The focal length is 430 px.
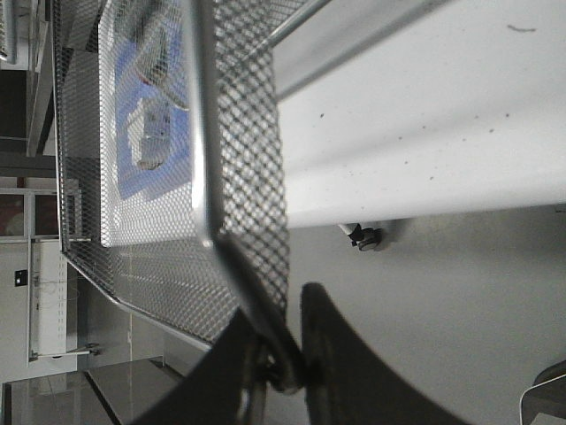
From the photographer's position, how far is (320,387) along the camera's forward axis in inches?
2.73

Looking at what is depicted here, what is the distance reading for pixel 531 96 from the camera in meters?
0.147

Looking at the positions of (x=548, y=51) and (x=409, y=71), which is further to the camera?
(x=409, y=71)

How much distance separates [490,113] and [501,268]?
0.862 metres

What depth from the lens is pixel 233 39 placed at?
103 mm

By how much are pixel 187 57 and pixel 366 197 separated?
144 millimetres

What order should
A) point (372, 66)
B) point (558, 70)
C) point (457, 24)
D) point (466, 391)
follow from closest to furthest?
point (558, 70) < point (457, 24) < point (372, 66) < point (466, 391)

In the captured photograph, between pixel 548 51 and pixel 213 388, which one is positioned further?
pixel 548 51

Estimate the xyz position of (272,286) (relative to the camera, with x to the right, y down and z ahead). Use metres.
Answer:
(-0.002, 0.020, 0.103)

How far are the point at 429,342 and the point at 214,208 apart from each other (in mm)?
1085

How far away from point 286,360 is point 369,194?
0.131 meters

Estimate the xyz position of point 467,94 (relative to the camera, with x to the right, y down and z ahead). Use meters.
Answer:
(0.071, -0.041, 0.167)

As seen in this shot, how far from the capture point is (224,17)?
0.328 feet

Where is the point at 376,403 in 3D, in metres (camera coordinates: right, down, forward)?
(0.014, 0.029, 0.064)

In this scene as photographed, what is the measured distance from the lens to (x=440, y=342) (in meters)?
1.020

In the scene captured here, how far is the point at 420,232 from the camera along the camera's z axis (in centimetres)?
106.3

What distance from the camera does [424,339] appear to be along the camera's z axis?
1.058m

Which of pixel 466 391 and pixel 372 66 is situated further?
pixel 466 391

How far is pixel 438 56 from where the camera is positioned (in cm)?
17.7

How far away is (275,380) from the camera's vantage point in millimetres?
96

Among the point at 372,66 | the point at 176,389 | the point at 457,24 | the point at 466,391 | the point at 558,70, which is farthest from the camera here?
the point at 466,391

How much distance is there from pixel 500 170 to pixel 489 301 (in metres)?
0.882
